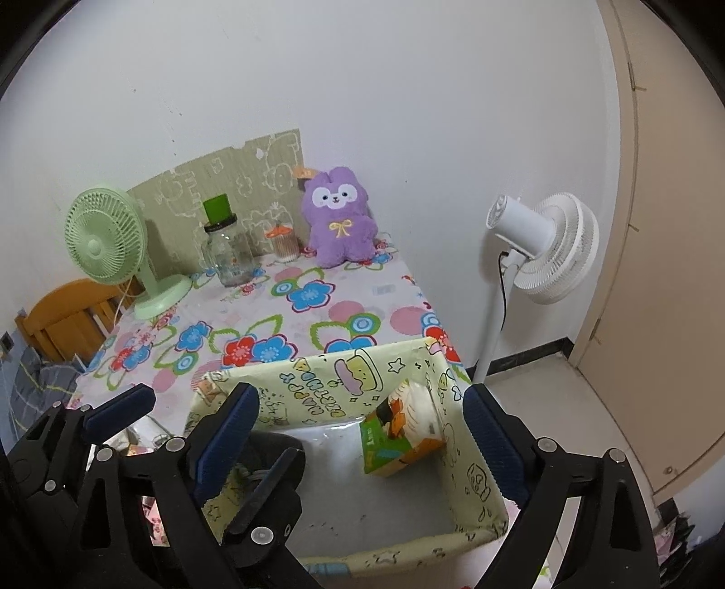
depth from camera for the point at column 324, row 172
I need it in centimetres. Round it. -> ~56 centimetres
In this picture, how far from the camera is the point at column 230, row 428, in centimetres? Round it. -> ~8 centimetres
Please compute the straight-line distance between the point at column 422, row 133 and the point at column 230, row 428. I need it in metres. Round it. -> ~0.67 metres
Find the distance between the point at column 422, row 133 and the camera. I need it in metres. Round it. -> ~0.54 metres
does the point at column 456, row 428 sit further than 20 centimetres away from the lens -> no
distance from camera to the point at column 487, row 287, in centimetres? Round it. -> ~82 centimetres
